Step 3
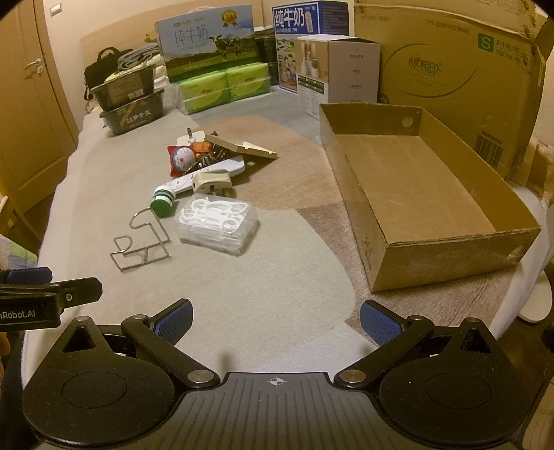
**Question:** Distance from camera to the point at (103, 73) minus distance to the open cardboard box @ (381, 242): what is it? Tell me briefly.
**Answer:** by 86.8 cm

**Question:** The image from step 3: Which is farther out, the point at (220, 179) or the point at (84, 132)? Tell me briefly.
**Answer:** I'd go with the point at (84, 132).

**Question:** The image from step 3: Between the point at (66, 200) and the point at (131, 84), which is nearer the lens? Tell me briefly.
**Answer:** The point at (66, 200) is nearer.

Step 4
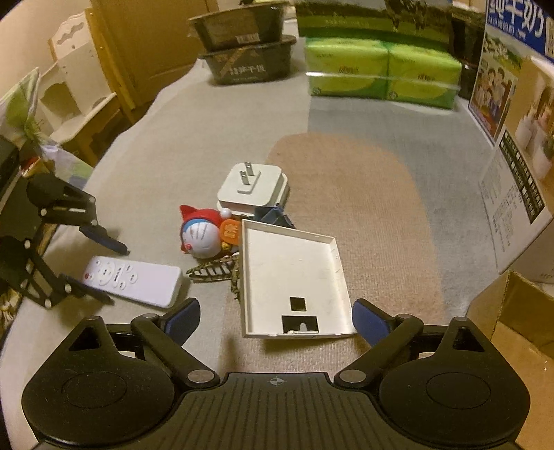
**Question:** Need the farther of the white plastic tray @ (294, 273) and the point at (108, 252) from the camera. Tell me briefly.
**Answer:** The point at (108, 252), it's more distant.

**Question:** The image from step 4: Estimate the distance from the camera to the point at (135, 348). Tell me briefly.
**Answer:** The camera is 8.1 cm from the point at (135, 348).

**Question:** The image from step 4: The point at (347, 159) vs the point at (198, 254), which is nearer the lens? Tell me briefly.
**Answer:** I'd say the point at (198, 254).

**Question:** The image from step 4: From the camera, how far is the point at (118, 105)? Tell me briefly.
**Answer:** About 98.1 cm.

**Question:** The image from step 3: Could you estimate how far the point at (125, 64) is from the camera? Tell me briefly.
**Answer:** 91.4 cm, roughly.

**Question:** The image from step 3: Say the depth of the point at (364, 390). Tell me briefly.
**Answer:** It's roughly 5.3 cm from the lens.

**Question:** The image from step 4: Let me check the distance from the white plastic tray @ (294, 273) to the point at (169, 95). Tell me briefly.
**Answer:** About 54.6 cm.

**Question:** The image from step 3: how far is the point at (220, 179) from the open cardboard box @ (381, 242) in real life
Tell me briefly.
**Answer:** It comes to 21.2 cm.

